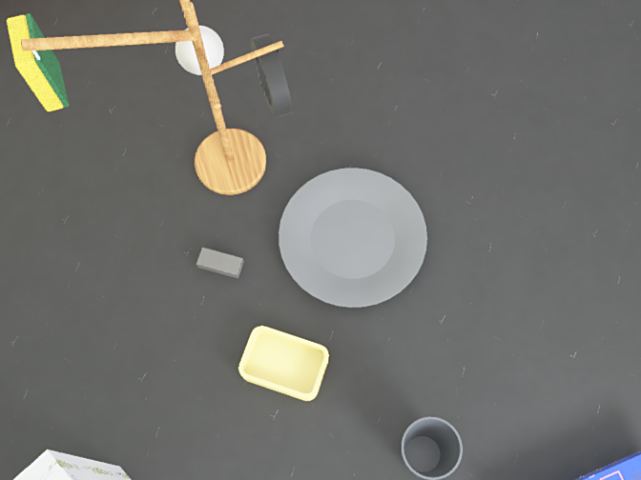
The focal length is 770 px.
Checking: how far is the plate at x=352, y=237 from my camera right now? Answer: ~121.5 cm.
What distance is the point at x=482, y=206 from the camera at? Answer: ~123.5 cm.
is the camera less than 62 cm away from the cup at x=431, y=448
Reply YES or NO. Answer: NO.
